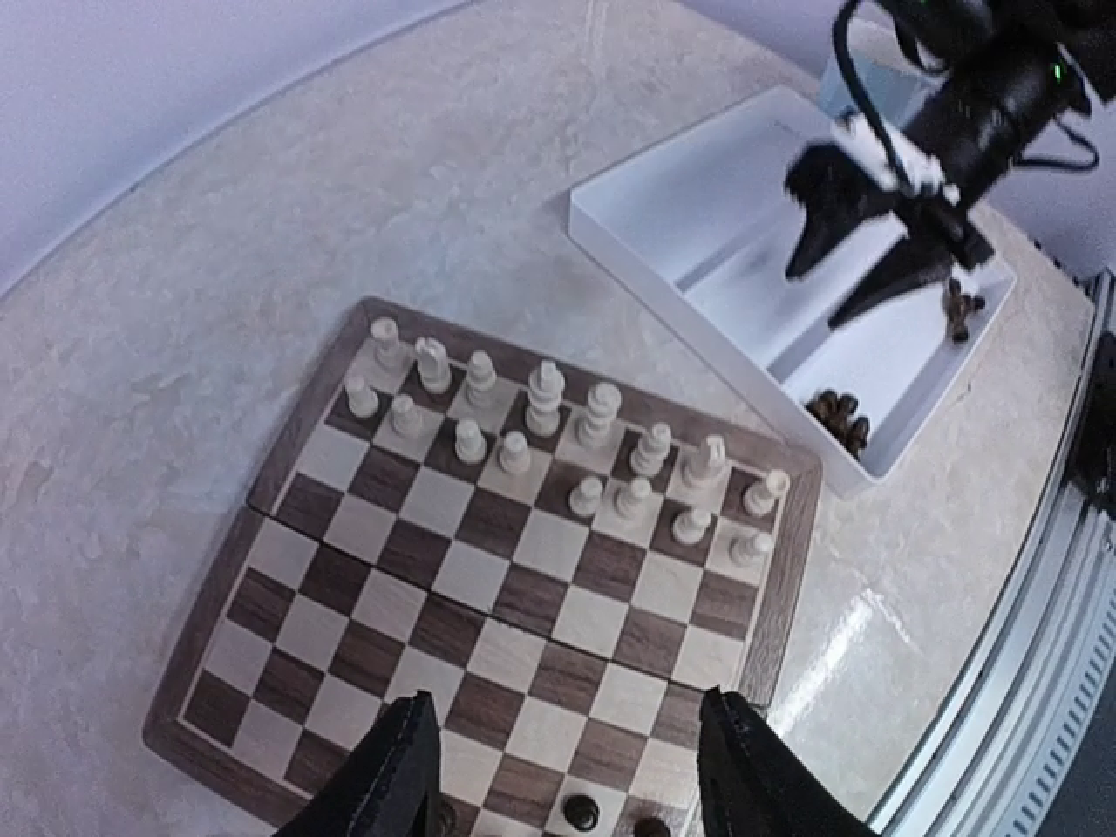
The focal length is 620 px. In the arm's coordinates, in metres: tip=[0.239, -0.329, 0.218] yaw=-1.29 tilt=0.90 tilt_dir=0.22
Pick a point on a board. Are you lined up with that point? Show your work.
Board: at (386, 567)
Going straight down, the gripper lands at: (537, 705)
Error right in the image: about -0.073 m
Error up in the image: about 0.065 m
Image right, in the arm's axes = (cos(yaw), sin(yaw)) = (cos(-1.29), sin(-1.29)) = (0.277, -0.961)
Image up, in the arm's axes = (-sin(yaw), cos(yaw)) = (0.961, 0.277)
Move = error right * image right + error up * image up = -0.073 * (0.277, -0.961) + 0.065 * (0.961, 0.277) = (0.042, 0.088) m
New position = tip + move = (0.239, -0.329) + (0.042, 0.088) = (0.281, -0.241) m
Length of the move = sqrt(0.042^2 + 0.088^2) = 0.098 m
Lined up (within 0.02 m)? 0.098 >= 0.02, so no
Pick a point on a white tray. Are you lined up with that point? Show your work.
White tray: at (691, 222)
Going straight down, the gripper lands at: (537, 705)
Error right in the image: about 0.115 m
Error up in the image: about 0.316 m
Image right, in the arm's axes = (cos(yaw), sin(yaw)) = (cos(-1.29), sin(-1.29)) = (0.277, -0.961)
Image up, in the arm's axes = (-sin(yaw), cos(yaw)) = (0.961, 0.277)
Move = error right * image right + error up * image up = 0.115 * (0.277, -0.961) + 0.316 * (0.961, 0.277) = (0.336, -0.023) m
New position = tip + move = (0.239, -0.329) + (0.336, -0.023) = (0.575, -0.352) m
Length of the move = sqrt(0.336^2 + (-0.023)^2) = 0.337 m
Lined up (within 0.02 m)? 0.337 >= 0.02, so no
